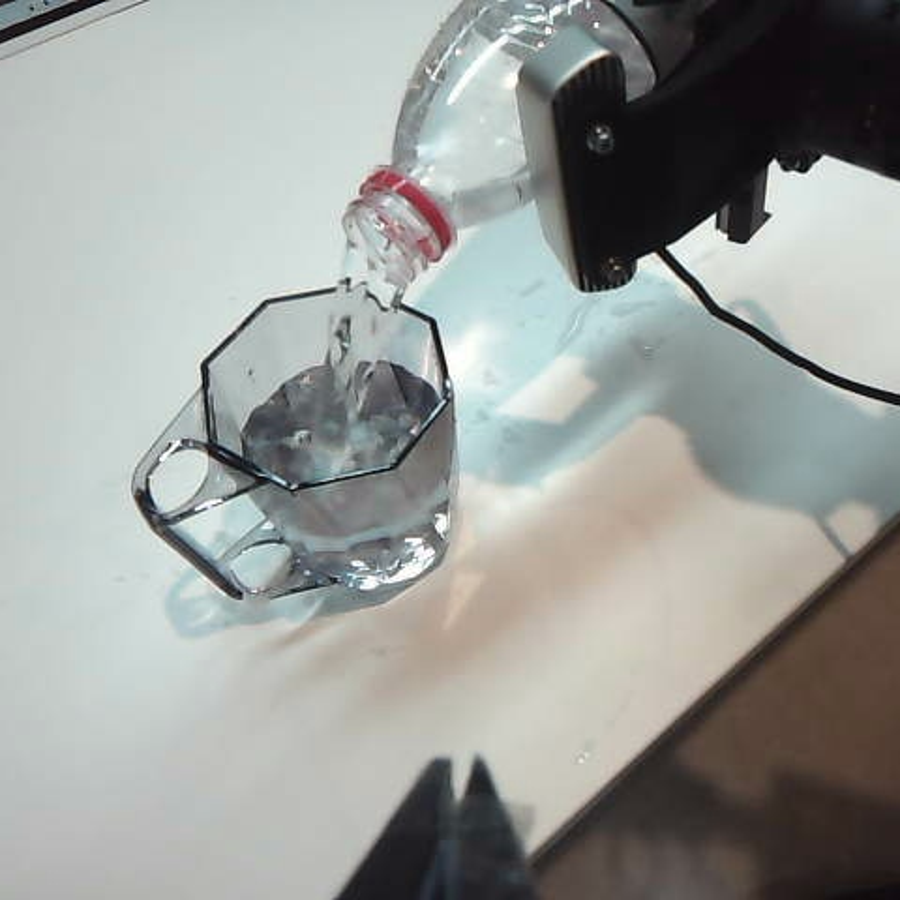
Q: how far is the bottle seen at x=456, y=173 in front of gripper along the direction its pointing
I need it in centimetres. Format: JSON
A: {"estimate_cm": 20.2}
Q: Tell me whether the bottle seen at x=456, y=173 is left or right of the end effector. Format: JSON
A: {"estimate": "left"}
